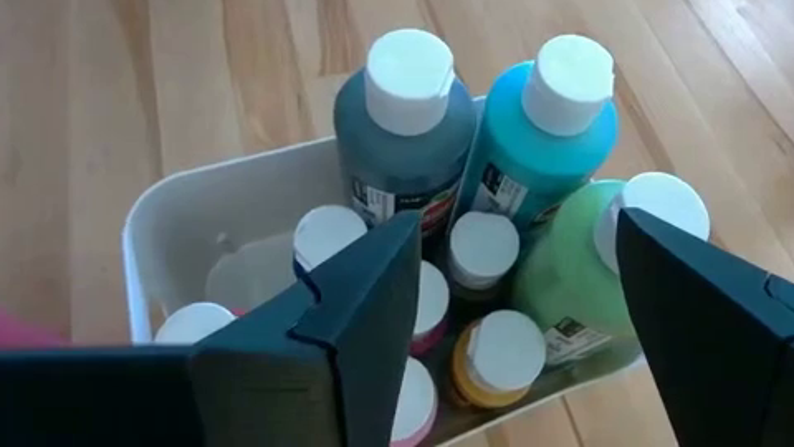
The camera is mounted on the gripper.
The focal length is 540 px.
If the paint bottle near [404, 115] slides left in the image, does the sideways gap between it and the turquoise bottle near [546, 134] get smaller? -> no
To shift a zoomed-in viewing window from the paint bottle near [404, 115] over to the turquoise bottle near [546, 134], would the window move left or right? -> right
